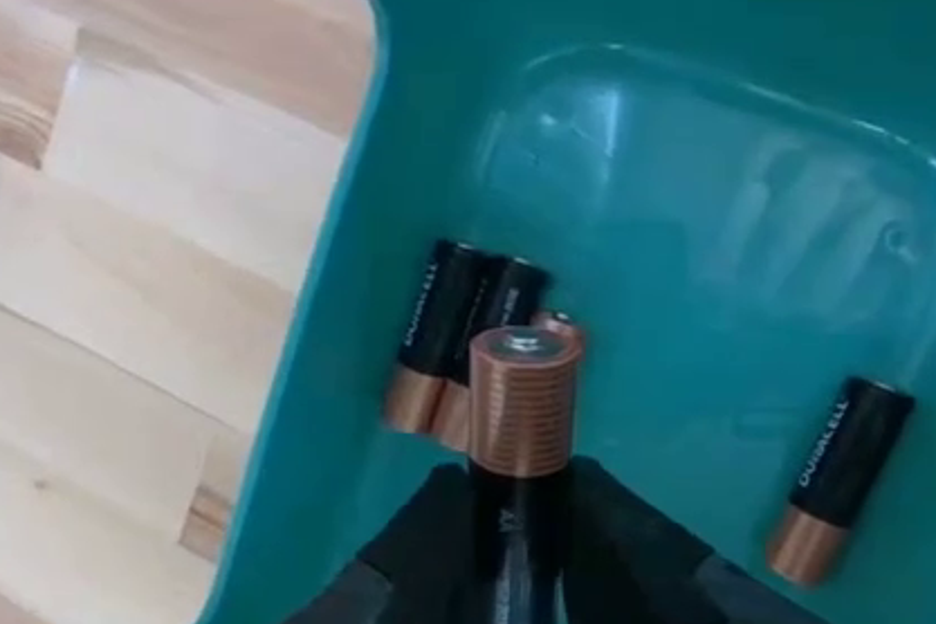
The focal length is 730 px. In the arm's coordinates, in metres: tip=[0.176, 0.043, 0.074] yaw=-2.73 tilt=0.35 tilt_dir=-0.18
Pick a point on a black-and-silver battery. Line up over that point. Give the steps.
Black-and-silver battery: pixel (869, 411)
Spot straight below the gripper: (503, 500)
Offset right in the picture ≈ 0.067 m
Offset up in the picture ≈ 0.003 m
Picture right, in the arm's axes = (cos(yaw), sin(yaw)) = (cos(-2.73), sin(-2.73)) = (-0.916, -0.400)
Picture up, in the arm's axes = (-sin(yaw), cos(yaw)) = (0.400, -0.916)
Move = offset right × picture right + offset up × picture up = 0.067 × (-0.916, -0.400) + 0.003 × (0.400, -0.916) = (-0.060, -0.030) m
Target = tip + move = (0.176, 0.043) + (-0.060, -0.030) = (0.116, 0.013) m
Distance to move = √((-0.060)² + (-0.030)²) = 0.067 m
Already lined up (within 0.02 m)? 0.067 ≥ 0.02, so no
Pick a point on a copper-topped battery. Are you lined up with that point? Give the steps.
Copper-topped battery: pixel (521, 355)
Spot straight below the gripper: (503, 500)
Offset right in the picture ≈ 0.005 m
Offset up in the picture ≈ 0.024 m
Picture right, in the arm's axes = (cos(yaw), sin(yaw)) = (cos(-2.73), sin(-2.73)) = (-0.916, -0.400)
Picture up, in the arm's axes = (-sin(yaw), cos(yaw)) = (0.400, -0.916)
Move = offset right × picture right + offset up × picture up = 0.005 × (-0.916, -0.400) + 0.024 × (0.400, -0.916) = (0.005, -0.024) m
Target = tip + move = (0.176, 0.043) + (0.005, -0.024) = (0.181, 0.019) m
Distance to move = √(0.005² + (-0.024)²) = 0.025 m
Lined up (within 0.02 m)? 0.025 ≥ 0.02, so no
